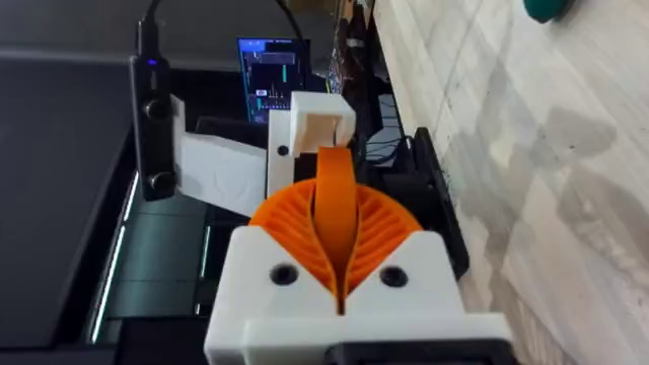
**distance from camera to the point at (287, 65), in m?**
1.796 meters

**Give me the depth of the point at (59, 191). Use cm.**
238.5 centimeters

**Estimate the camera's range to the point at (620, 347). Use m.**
0.196 meters

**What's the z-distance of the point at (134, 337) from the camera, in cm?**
154.7 centimeters

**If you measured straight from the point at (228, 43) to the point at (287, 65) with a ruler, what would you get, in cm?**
136.7 centimeters

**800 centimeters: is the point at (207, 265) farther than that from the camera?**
no

